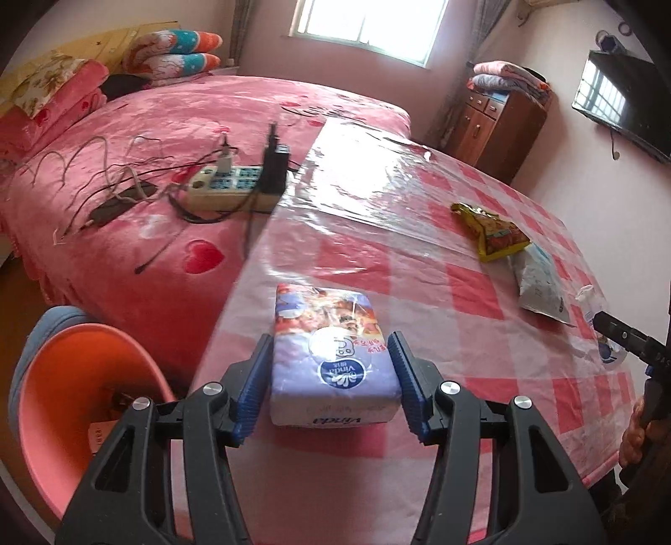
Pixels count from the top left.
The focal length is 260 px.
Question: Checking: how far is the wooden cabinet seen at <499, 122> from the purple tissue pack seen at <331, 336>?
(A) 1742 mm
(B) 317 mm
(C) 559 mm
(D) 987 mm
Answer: A

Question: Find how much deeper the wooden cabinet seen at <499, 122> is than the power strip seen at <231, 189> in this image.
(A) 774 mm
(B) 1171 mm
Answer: A

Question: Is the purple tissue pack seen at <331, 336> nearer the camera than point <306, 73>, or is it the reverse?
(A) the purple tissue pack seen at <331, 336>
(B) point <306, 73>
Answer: A

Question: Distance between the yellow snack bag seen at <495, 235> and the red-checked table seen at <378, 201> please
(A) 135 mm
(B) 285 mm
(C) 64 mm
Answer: A

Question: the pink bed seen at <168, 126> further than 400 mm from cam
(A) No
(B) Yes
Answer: B

